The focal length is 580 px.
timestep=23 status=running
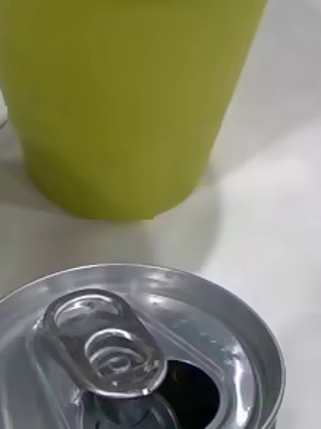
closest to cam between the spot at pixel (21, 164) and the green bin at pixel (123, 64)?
the green bin at pixel (123, 64)

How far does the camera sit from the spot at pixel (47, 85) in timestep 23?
13.6 in

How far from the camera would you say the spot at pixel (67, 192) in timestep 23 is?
17.4 in

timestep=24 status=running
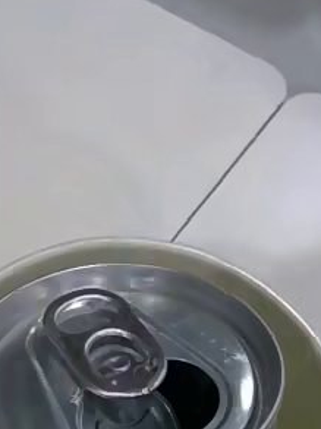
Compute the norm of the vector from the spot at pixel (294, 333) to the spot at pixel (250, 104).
17.0 in

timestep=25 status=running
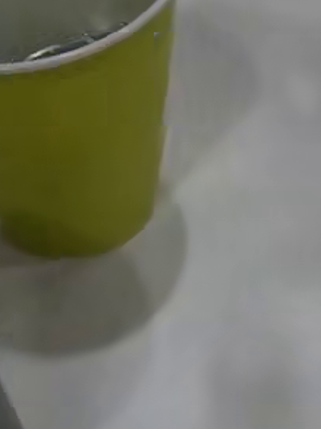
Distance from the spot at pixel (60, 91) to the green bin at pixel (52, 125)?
1.2 in

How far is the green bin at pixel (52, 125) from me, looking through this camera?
14.8 in

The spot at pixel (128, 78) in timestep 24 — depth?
26.5 in

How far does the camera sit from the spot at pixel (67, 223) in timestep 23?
18.3 in

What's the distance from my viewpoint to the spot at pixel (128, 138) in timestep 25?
16.7 in

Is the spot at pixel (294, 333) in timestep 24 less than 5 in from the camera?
no

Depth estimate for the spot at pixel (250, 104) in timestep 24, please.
26.3 in

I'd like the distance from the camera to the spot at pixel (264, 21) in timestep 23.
24.4 in

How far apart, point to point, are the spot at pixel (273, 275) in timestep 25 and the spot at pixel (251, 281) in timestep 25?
0.8 in

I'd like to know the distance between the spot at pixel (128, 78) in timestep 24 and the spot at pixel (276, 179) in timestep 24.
8.0 in

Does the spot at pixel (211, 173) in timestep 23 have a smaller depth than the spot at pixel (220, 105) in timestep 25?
yes

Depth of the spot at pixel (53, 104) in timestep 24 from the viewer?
25.3 in

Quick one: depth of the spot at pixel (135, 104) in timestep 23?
13.7 in

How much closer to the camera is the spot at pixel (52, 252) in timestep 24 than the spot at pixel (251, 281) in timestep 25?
8.7 in

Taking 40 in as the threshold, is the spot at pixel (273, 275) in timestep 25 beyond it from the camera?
no

